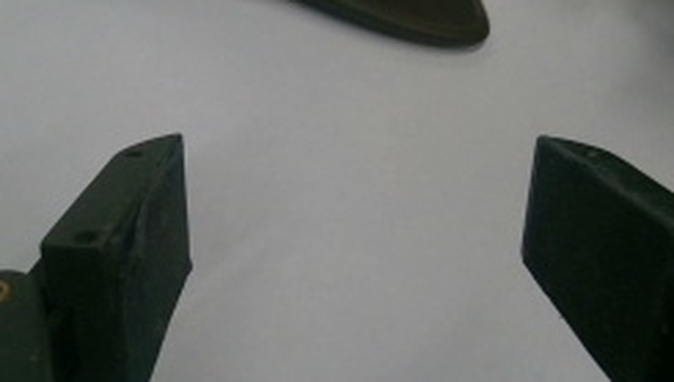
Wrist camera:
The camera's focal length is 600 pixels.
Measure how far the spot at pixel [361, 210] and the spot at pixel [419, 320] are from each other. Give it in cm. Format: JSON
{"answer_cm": 3.9}
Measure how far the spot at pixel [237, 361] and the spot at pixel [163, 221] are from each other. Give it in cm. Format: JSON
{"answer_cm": 7.5}
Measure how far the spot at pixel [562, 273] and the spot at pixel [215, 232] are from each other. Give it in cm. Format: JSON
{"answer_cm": 10.0}
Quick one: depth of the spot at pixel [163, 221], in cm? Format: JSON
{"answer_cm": 9.2}
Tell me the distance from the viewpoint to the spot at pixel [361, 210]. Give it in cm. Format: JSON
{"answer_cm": 19.7}
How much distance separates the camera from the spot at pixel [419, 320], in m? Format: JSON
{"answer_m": 0.188}
